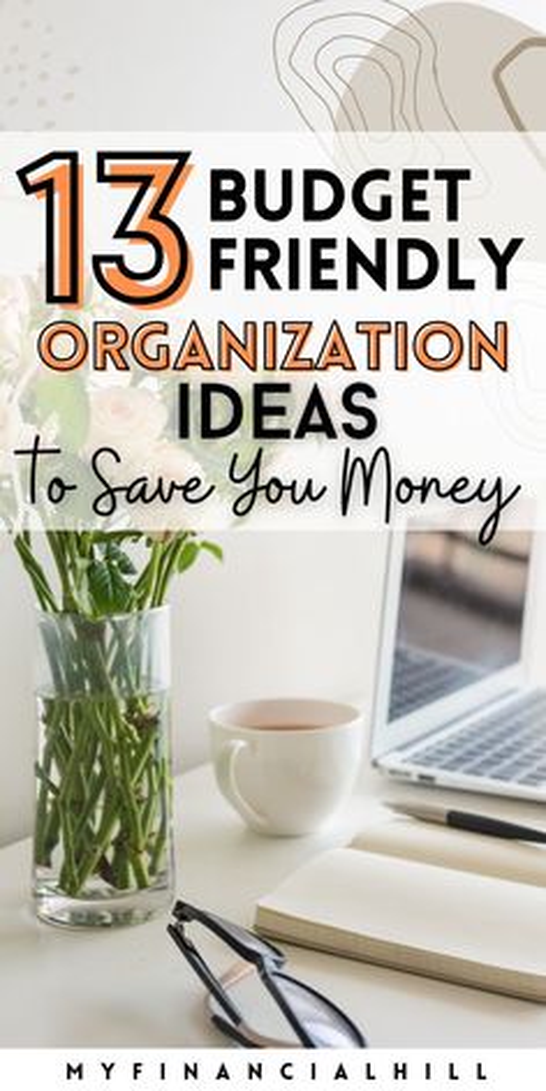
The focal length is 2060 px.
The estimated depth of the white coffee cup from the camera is 1.38m.
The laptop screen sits 1.73m from the camera.
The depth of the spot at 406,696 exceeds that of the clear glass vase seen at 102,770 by 0.40m.
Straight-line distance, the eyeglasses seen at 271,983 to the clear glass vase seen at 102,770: 0.20m.
